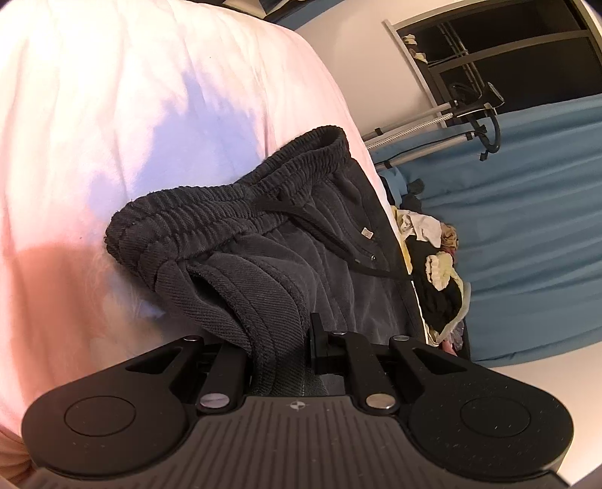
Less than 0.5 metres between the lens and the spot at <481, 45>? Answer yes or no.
no
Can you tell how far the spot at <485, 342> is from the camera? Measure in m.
The camera is 1.614 metres from the spot at <485, 342>.
